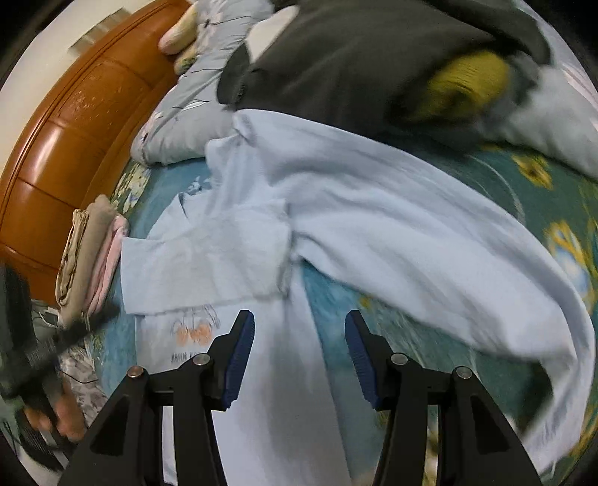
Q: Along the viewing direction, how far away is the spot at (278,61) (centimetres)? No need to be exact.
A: Around 14 cm
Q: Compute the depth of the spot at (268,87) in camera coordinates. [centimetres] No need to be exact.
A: Around 16 cm
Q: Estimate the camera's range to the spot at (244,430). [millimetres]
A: Around 158 mm
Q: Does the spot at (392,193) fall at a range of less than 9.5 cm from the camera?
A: No
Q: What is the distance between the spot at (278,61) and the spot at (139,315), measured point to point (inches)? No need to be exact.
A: Around 15 in
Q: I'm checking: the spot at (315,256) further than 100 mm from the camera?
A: Yes
